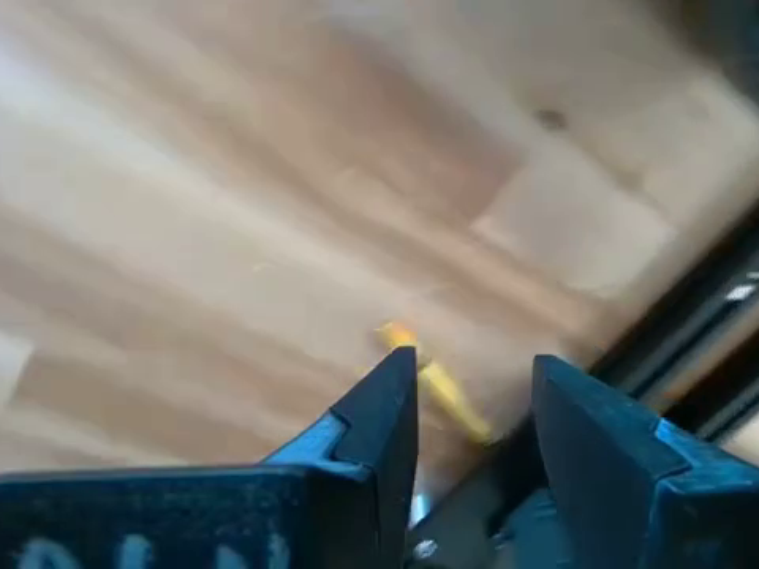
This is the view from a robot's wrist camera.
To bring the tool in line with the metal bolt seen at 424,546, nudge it left.
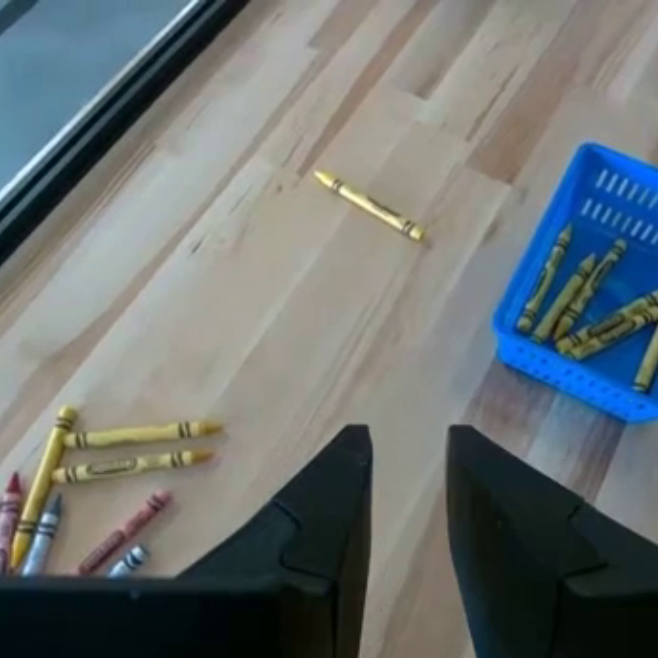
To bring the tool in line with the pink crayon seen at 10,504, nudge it left.
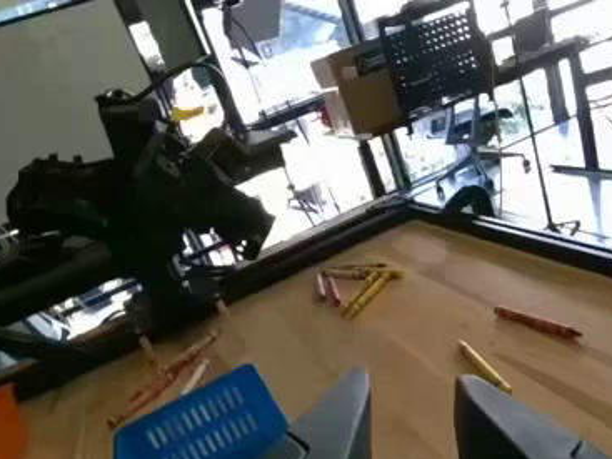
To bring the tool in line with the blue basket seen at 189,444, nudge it left.
